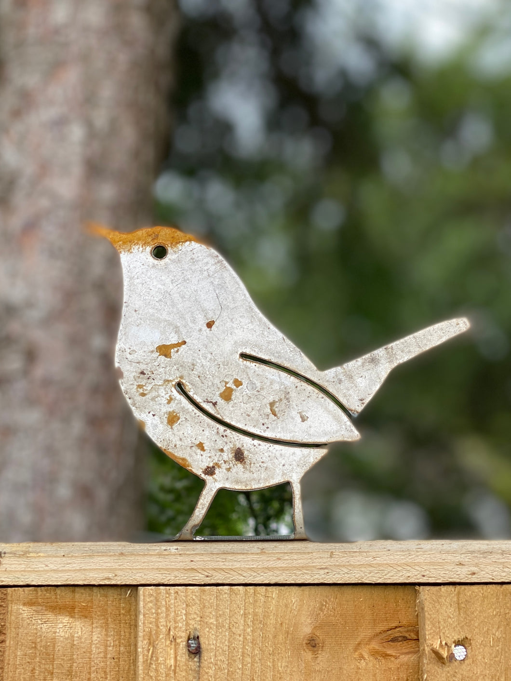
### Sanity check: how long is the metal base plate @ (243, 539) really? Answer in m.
Roughly 0.073 m.

